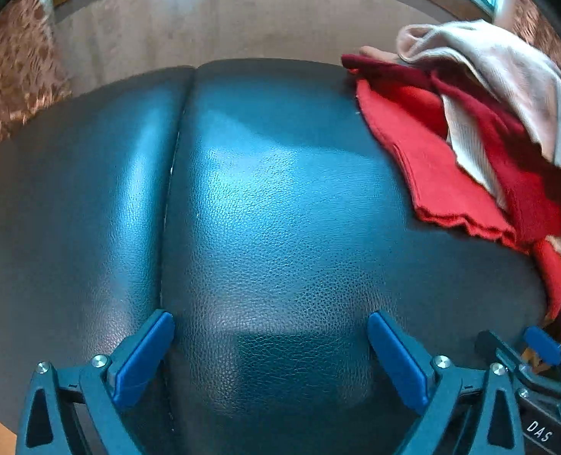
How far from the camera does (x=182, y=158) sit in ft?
0.590

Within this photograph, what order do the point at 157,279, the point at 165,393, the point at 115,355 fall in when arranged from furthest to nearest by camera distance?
the point at 157,279
the point at 165,393
the point at 115,355

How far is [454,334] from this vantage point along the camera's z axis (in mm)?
112

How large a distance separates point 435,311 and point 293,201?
0.121 m

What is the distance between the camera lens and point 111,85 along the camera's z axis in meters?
0.289

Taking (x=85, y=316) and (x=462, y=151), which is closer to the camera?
(x=85, y=316)

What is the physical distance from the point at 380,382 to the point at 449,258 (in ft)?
0.342

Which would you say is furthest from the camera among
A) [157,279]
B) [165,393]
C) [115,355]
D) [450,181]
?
[450,181]

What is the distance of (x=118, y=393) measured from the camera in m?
0.050

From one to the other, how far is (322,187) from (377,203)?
1.68 inches

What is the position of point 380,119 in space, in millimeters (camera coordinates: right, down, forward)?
(110, -119, 224)

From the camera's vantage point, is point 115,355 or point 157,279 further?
point 157,279

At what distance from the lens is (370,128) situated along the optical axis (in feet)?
0.729

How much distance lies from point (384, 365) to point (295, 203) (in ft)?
0.370

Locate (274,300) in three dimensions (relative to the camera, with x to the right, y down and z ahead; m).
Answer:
(-0.003, 0.039, 0.122)

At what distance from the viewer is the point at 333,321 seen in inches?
4.63

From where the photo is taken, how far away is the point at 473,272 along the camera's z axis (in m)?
0.138

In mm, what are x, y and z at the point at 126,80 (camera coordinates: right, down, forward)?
(-267, -265, 293)

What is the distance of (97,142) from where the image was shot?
19.2 centimetres

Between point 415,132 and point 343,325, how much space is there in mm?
217

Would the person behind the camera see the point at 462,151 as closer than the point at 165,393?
No

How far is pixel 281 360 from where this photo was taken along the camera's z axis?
0.104m

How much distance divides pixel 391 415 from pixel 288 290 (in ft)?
0.311
